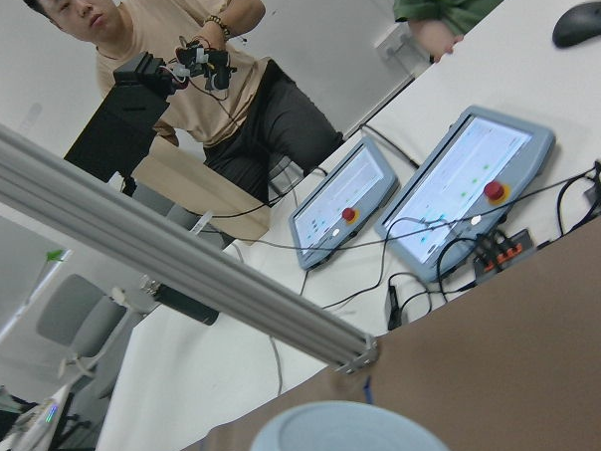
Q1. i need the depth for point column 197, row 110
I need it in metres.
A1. It's about 1.567m away.

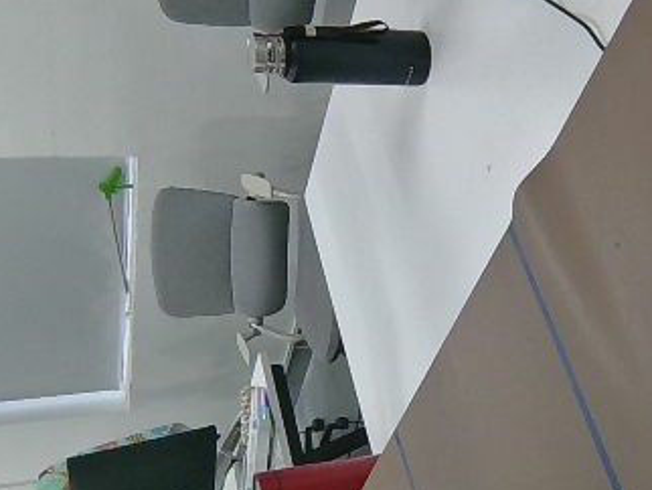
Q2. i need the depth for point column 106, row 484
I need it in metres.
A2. It's about 2.118m away.

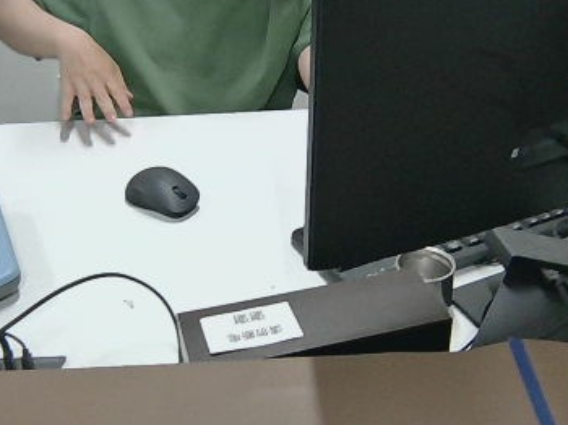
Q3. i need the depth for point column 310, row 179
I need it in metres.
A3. It's about 0.546m away.

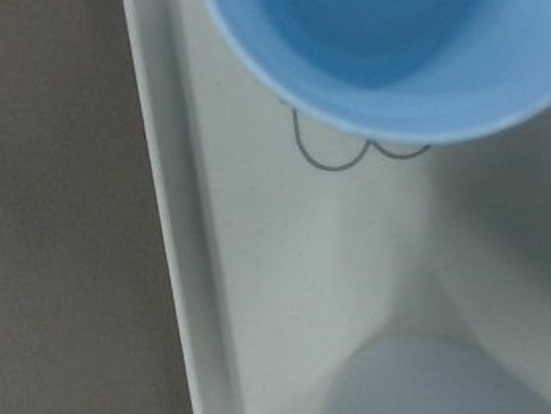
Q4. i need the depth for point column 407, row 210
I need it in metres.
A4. It's about 0.205m away.

